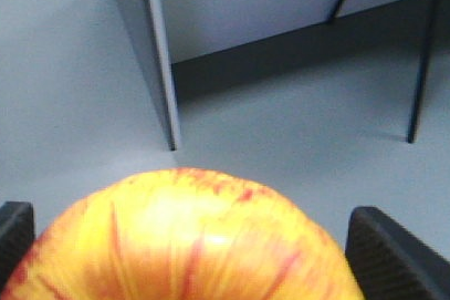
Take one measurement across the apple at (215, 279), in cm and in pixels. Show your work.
True size ≈ 6.2 cm
Endpoints: (9, 279), (354, 279)
Apparent size = 354 − 9 = 345 px
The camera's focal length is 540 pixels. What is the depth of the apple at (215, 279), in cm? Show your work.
Distance = focal length × true size ÷ apparent size = 540 × 6.2 ÷ 345 = 9.7 cm
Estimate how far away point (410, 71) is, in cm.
164.2
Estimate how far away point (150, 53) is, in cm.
129.5
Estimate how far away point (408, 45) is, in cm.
170.4
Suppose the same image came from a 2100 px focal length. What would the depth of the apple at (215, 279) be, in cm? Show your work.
Distance = focal length × true size ÷ apparent size = 2100 × 6.2 ÷ 345 = 37.7 cm
